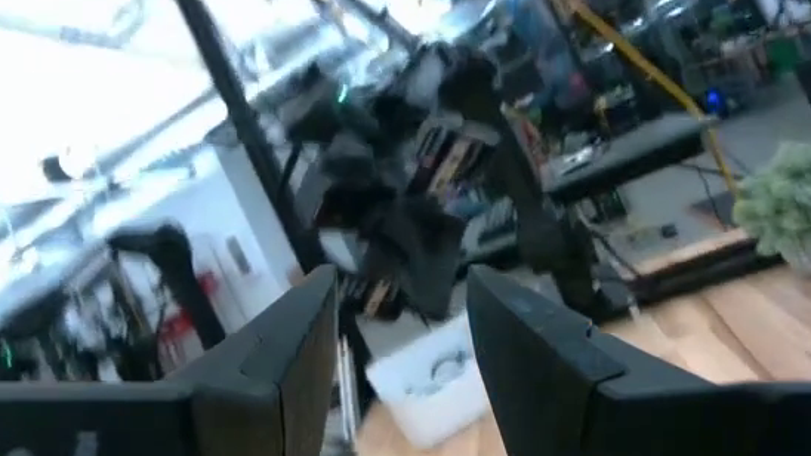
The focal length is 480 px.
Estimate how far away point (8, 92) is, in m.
3.67
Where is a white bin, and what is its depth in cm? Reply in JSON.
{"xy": [437, 404], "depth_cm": 56.3}
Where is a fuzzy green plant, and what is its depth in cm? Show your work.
Location: (786, 212)
Endpoints: (786, 144), (786, 250)
Apparent span = 250 − 144 = 106 px
Actual span ≈ 11.8 cm
Depth = focal length × actual span / apparent span = 480 × 11.8 / 106 = 53.4 cm
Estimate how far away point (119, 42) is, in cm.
399.8
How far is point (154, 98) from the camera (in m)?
4.41
